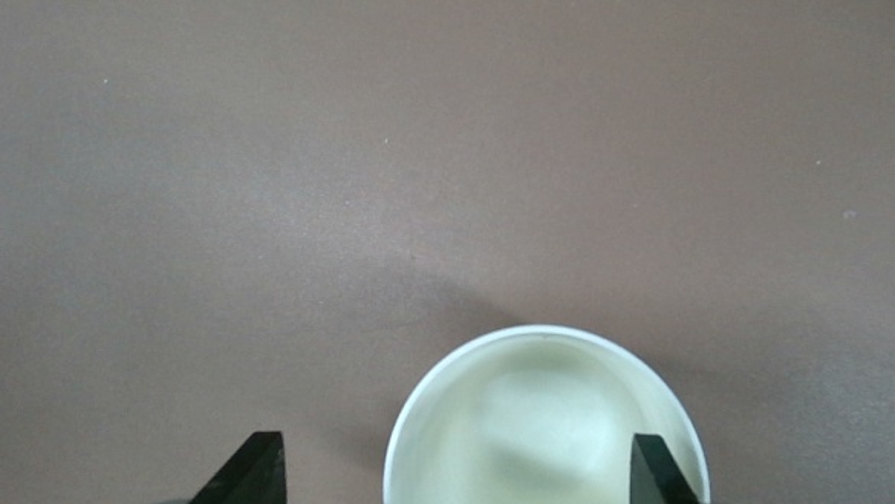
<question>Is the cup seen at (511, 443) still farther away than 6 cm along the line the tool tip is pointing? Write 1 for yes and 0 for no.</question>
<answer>0</answer>
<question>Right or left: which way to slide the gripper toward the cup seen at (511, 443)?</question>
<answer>right</answer>
